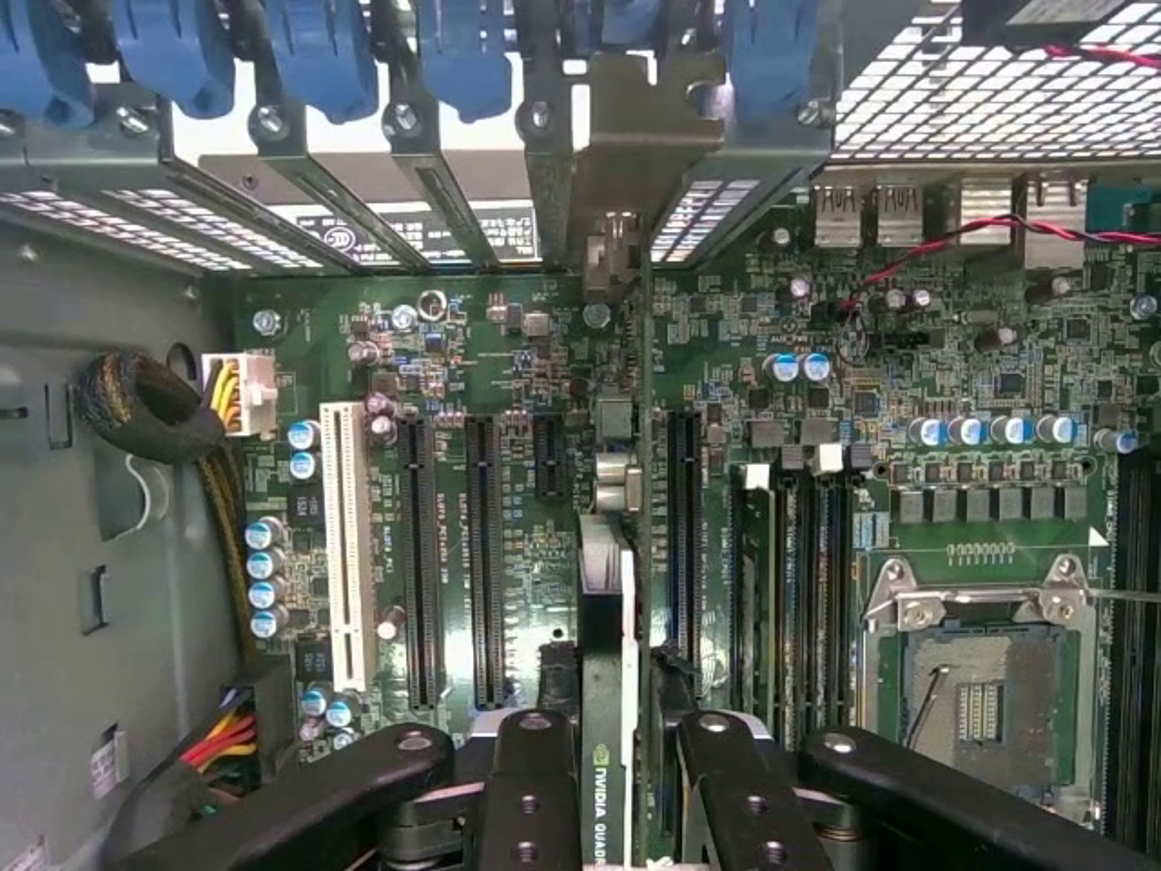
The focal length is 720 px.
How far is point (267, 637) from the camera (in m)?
0.216
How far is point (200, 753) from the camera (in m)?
0.182
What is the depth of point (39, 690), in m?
0.145
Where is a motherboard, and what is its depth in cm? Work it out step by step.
Pixel: (860, 479)
Endpoints: (255, 564), (1117, 505)
Apparent span = √((1117 − 255)² + (564 − 505)²) = 864 px
Real span ≈ 27.0 cm
Distance from the camera = focal length × real span ÷ apparent span = 720 × 27.0 ÷ 864 = 22.5 cm
